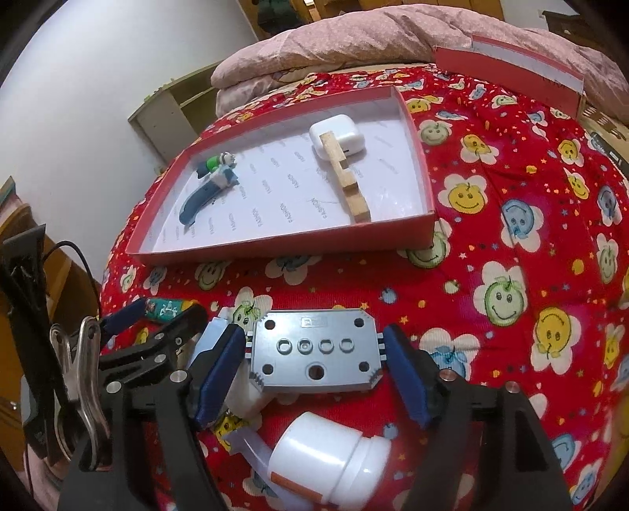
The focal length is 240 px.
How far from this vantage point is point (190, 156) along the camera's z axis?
0.28 metres

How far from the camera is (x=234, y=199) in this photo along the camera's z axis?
0.708ft

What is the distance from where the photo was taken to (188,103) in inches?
41.41

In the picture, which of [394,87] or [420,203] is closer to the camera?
[420,203]

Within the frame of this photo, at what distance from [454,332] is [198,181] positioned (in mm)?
309

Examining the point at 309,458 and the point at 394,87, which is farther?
the point at 394,87

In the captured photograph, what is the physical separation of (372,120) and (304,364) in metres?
0.23

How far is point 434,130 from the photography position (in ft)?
0.56

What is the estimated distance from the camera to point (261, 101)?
483 mm

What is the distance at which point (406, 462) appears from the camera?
0.273 ft

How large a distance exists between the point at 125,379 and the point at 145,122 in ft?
5.40

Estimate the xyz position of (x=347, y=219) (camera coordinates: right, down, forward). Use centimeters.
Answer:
(2.1, -2.9, 16.0)

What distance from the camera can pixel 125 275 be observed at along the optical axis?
0.793ft

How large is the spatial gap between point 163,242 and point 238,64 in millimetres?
764

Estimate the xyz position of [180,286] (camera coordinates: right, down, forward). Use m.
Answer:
(-0.121, 0.021, 0.191)

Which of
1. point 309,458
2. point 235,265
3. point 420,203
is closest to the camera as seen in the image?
point 309,458

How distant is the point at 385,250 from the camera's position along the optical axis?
0.14 m

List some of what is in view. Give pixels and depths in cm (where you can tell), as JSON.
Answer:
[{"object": "white bottle", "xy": [330, 460], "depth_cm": 6.6}, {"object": "grey studded block", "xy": [314, 349], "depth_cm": 10.7}, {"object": "box lid", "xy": [511, 66]}]
